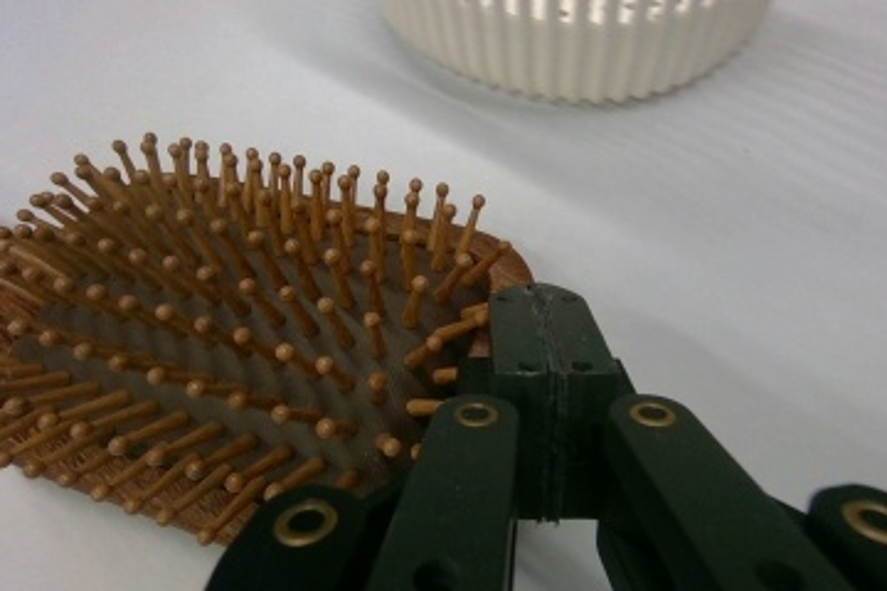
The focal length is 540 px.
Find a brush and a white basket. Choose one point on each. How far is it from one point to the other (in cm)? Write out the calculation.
Brush: pixel (232, 313), depth: about 10.6 cm
White basket: pixel (575, 50), depth: about 15.2 cm
Gap across the image: about 10.6 cm
Depth gap = 15.2 - 10.6 = 4.6 cm
Total distance = sqrt(gap across the image^2 + depth gap^2) = sqrt(10.6^2 + 4.6^2) = 11.6 cm
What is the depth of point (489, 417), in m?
0.069
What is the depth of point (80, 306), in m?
0.111
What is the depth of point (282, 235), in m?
0.110
